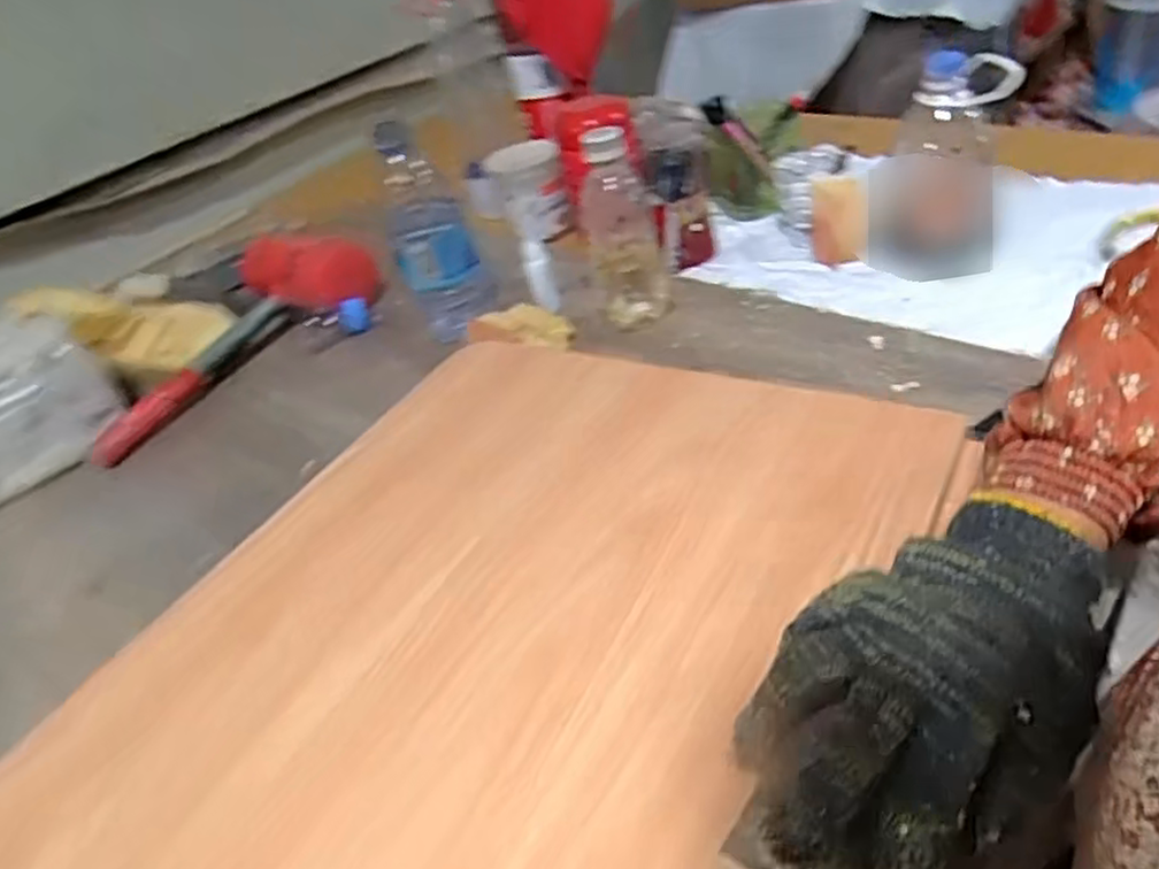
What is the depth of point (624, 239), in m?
0.64
